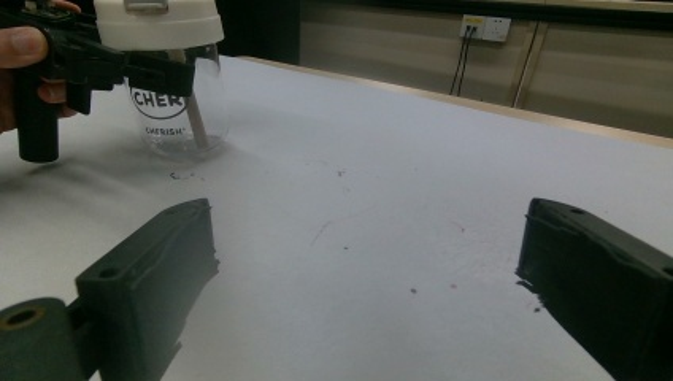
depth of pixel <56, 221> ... 219 mm
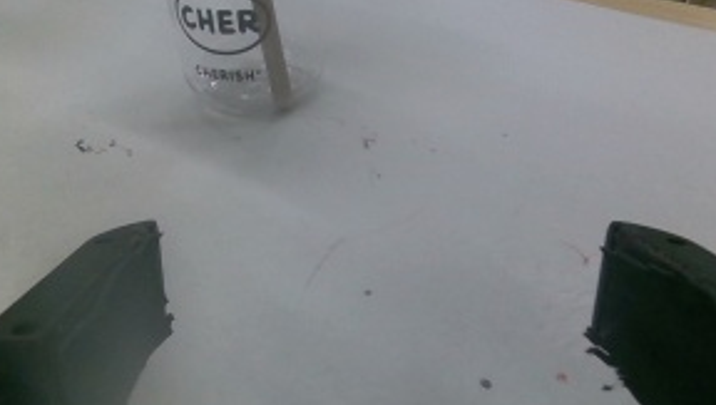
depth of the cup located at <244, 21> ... 223 mm
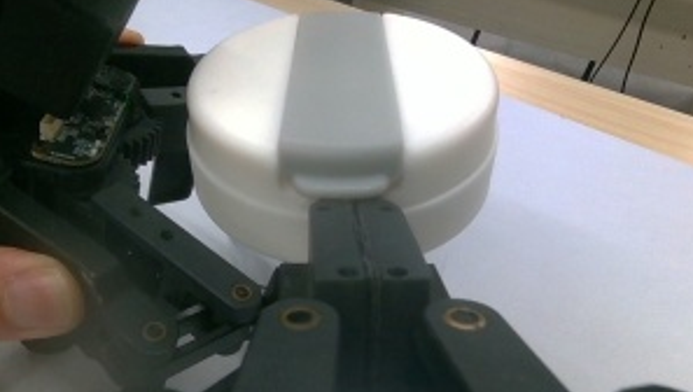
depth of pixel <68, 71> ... 98 mm
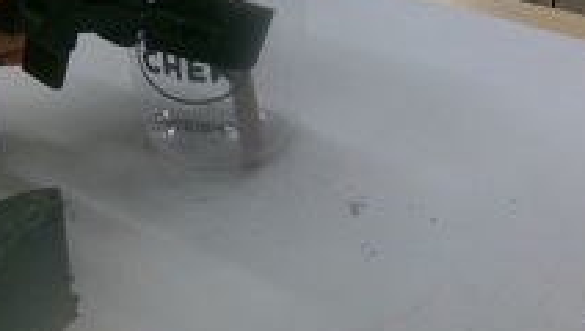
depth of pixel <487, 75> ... 324 mm
